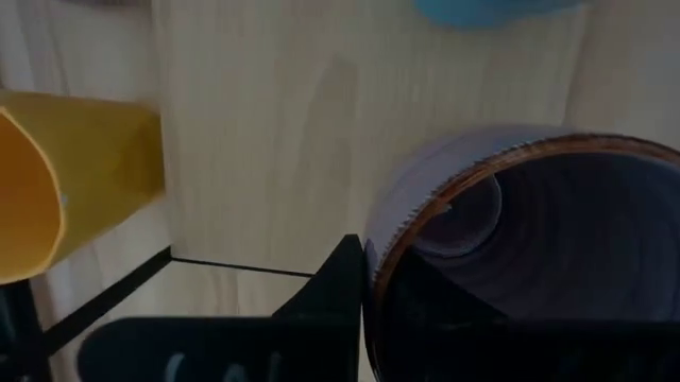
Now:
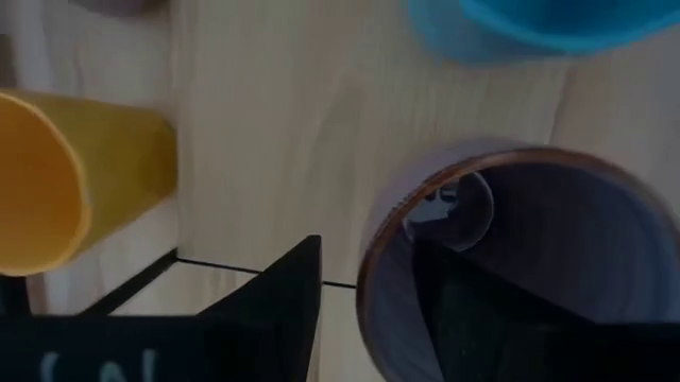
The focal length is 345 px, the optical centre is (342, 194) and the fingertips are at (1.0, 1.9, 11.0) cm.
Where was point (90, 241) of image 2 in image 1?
[72, 244]
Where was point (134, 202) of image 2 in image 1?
[118, 202]
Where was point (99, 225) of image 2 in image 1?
[78, 228]
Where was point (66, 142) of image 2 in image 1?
[36, 145]
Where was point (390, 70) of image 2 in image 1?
[380, 42]
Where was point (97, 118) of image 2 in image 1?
[72, 115]
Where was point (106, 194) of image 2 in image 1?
[83, 196]
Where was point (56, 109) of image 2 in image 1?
[27, 109]
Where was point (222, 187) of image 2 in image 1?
[210, 183]
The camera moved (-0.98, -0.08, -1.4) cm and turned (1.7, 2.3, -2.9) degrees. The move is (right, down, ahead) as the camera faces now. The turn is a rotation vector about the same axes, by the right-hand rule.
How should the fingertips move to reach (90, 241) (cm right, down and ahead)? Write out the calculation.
In image 1: (72, 244)
Lens distortion: small
Corrected for the turn = (72, 244) rotated by (-1.7, -2.3, 2.9) degrees = (45, 242)
Shift in x = 45 - 90 = -45 px
Pixels from centre = 45 - 342 = -297 px
Depth = (focal length · move right - pixels from centre · move ahead) / shift = (345 · (-0.98) - (-297) · (-1.4)) / (-45) = (-338.1 - 415.8) / (-45) = -753.9 / (-45) = 16.8 cm
Right of the camera = (x - centre x) · depth / focal length = (90 - 342) · 16.8 / 345 = -12.3 cm
Down from the camera = (y - centre y) · depth / focal length = (241 - 194) · 16.8 / 345 = 2.3 cm
From the fingertips = (right, down, depth) - fingertips = (-12.3, 2.3, 16.8) - (1.0, 1.9, 11.0) = (-13.3, 0.4, 5.8) cm
Would closing now pinch that exact spot? no
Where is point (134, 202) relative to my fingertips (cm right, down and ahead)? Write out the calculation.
In image 1: (118, 202)
Lens distortion: small
Corrected for the turn = (118, 202) rotated by (-1.7, -2.3, 2.9) degrees = (97, 201)
Shift in x = 97 - 134 = -37 px
Pixels from centre = 97 - 342 = -245 px
Depth = (focal length · move right - pixels from centre · move ahead) / shift = (345 · (-0.98) - (-245) · (-1.4)) / (-37) = (-338.1 - 343) / (-37) = -681.1 / (-37) = 18.4 cm
Right of the camera = (x - centre x) · depth / focal length = (134 - 342) · 18.4 / 345 = -11.1 cm
Down from the camera = (y - centre y) · depth / focal length = (202 - 194) · 18.4 / 345 = 0.4 cm
From the fingertips = (right, down, depth) - fingertips = (-11.1, 0.4, 18.4) - (1.0, 1.9, 11.0) = (-12.1, -1.5, 7.4) cm
Would closing now pinch that exact spot? no
